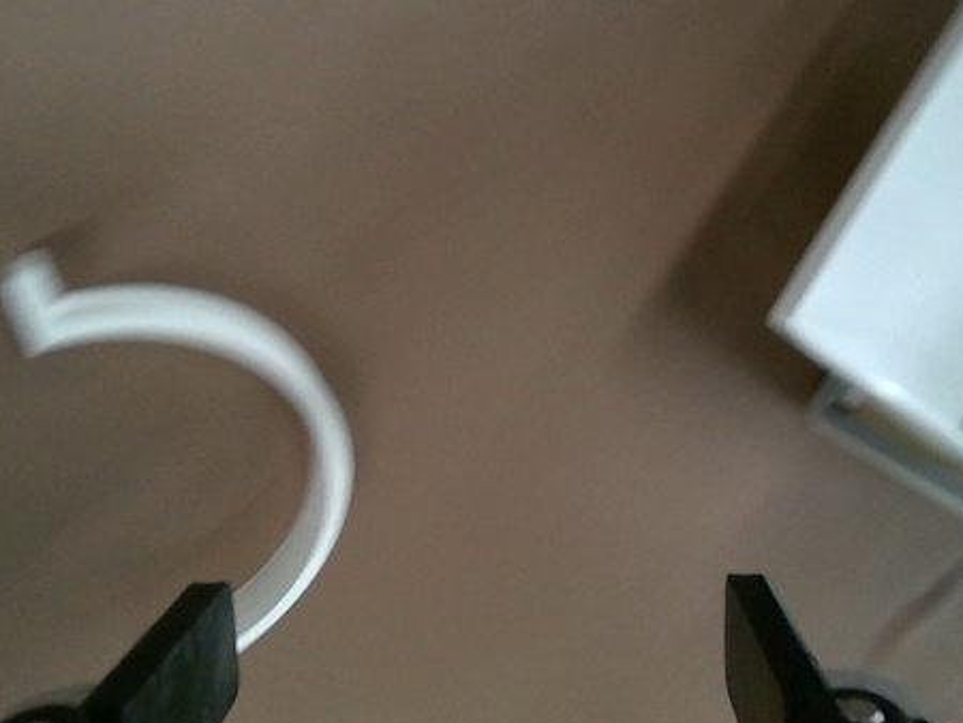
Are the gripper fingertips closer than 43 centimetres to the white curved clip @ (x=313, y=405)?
yes

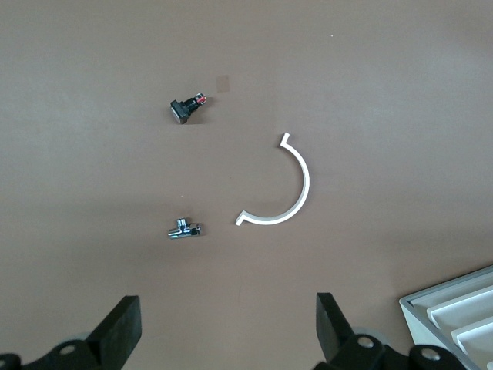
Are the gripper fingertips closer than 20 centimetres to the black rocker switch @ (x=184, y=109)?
no

